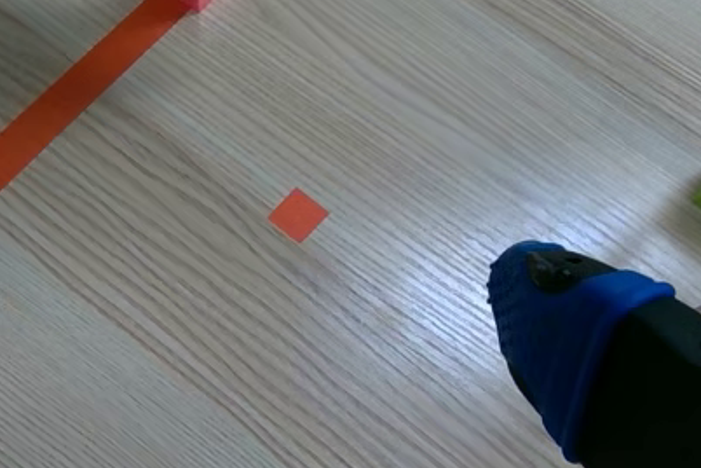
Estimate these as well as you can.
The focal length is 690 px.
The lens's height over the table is 28.8 cm.
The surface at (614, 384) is 20.5 cm above the table.
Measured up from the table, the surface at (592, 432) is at 19.7 cm.
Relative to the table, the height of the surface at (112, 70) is 0.0 cm.
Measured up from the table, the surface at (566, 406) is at 19.6 cm.
